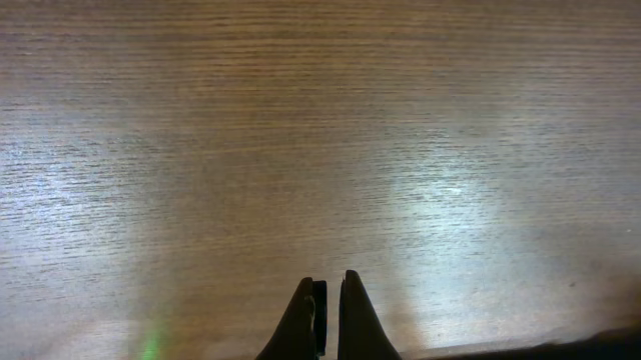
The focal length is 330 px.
farther target (point (377, 69), point (95, 286)): point (95, 286)
point (465, 268) range from camera (inches): 8.3
lens-to-point (258, 76) distance (inches): 5.2
Euclidean point (239, 318)–point (250, 316) (inches): 0.3
point (61, 168) ↔ point (95, 286) distance (inches): 3.1
